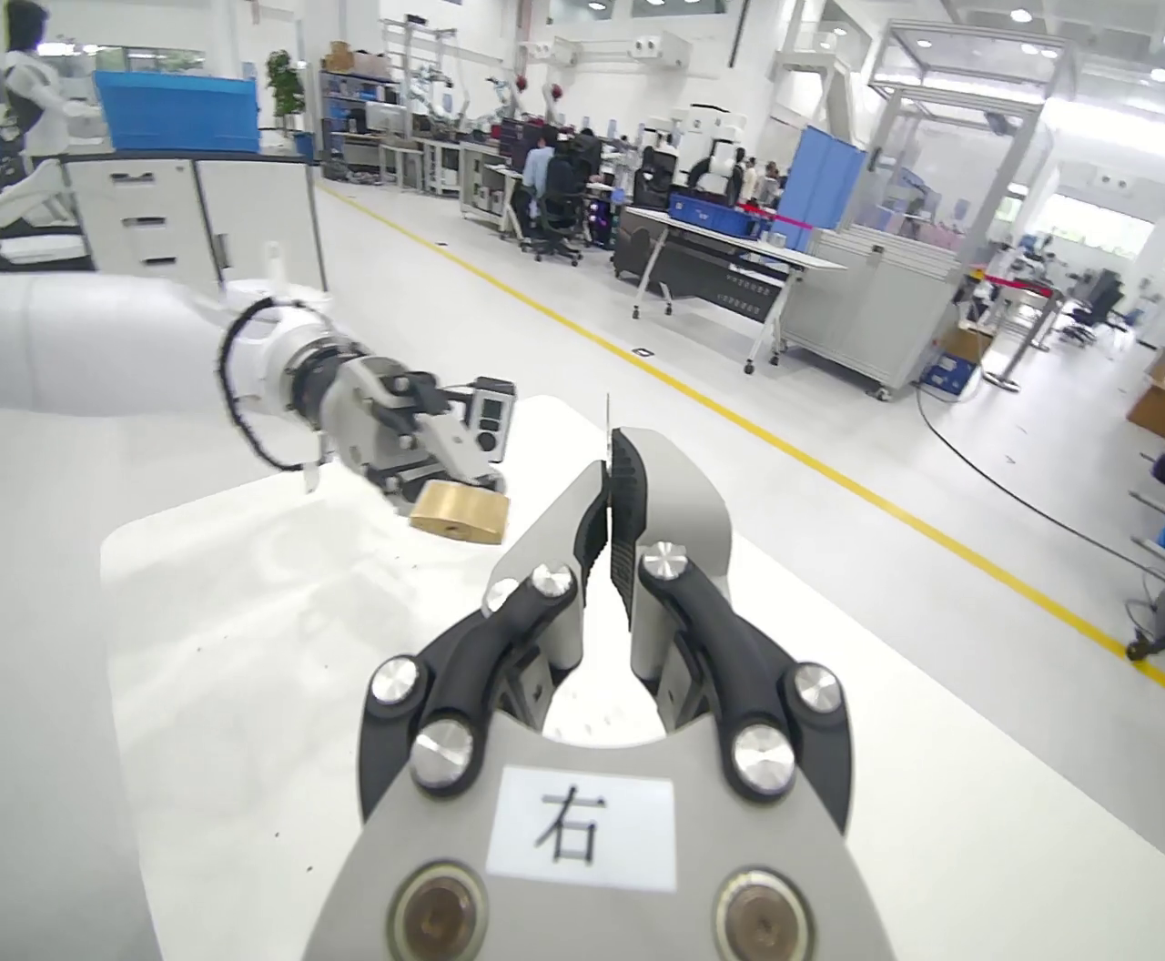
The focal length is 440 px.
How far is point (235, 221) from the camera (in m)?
1.53
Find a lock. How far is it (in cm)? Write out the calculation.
Location: (459, 515)
Edges: (416, 501), (506, 522)
Span in pixels = √((506 - 416)² + (522 - 501)²) = 92 px
Actual span ≈ 4.5 cm
Depth = focal length × actual span / span in pixels = 440 × 4.5 / 92 = 21.5 cm
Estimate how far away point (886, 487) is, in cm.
202.7
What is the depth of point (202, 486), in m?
1.30
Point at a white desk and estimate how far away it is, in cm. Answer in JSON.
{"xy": [923, 777], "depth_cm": 33.9}
